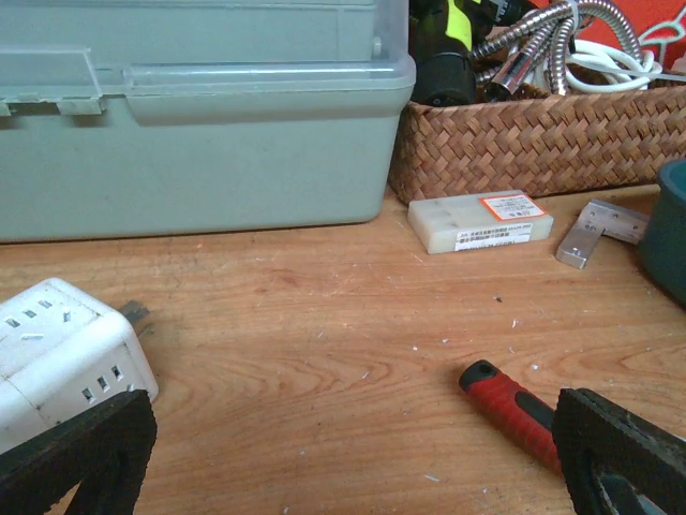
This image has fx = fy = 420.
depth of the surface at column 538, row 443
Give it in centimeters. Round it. 17 centimeters
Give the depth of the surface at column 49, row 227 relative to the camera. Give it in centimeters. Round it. 29 centimeters
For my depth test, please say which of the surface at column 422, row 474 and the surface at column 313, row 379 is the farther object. the surface at column 313, row 379
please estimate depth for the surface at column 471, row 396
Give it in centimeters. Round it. 19 centimeters
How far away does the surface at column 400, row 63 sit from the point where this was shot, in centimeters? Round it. 25 centimeters
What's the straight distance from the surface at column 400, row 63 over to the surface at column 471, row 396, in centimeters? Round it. 19 centimeters
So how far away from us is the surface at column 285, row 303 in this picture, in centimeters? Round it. 26 centimeters
